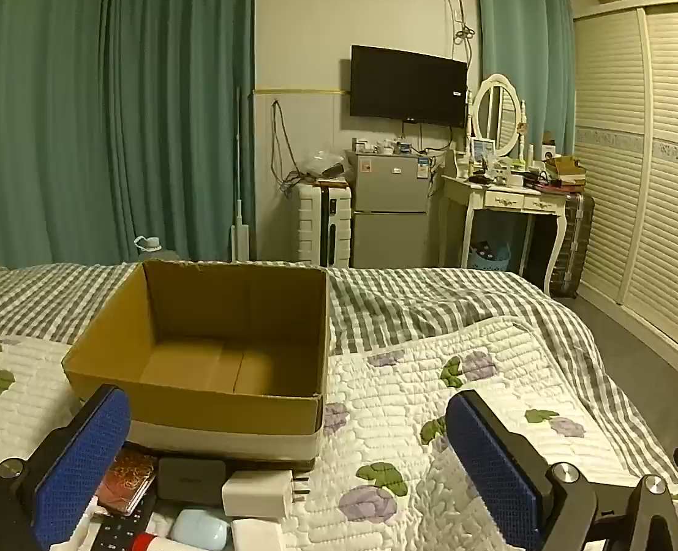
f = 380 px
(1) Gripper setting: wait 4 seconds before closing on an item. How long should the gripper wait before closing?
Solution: 4 seconds
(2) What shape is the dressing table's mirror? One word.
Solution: Oval
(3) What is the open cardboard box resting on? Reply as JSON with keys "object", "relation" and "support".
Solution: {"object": "open cardboard box", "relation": "on", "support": "bed"}
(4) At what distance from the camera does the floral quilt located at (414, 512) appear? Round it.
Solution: 0.3 m
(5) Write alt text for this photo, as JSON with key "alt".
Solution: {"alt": "A gripper with blue pads over a bed with an empty cardboard box and small items, in a bedroom with teal curtains"}
